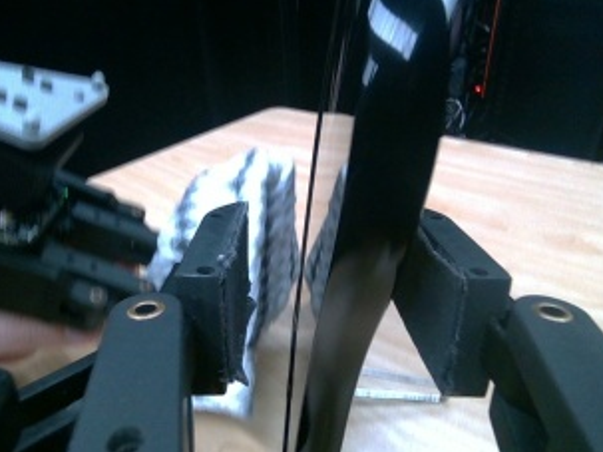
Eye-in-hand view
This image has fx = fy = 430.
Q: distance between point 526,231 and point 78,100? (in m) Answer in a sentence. The real-world distance between point 526,231 and point 78,100 is approximately 0.340 meters.
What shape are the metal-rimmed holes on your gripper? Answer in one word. Round
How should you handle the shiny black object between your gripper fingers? Grip it gently but firmly.
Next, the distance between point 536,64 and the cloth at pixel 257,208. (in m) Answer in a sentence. A straight line from point 536,64 to the cloth at pixel 257,208 would be 1.680 meters long.
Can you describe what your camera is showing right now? Two dark gripper fingers are around a glossy black, reflective object above a light wooden table, with a grey and white cloth and another dark mechanical device to the left.
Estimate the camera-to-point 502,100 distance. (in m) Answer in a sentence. The distance from the camera to point 502,100 is 1.714 meters.
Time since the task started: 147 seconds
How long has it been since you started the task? It has been 147 seconds since I started the task.
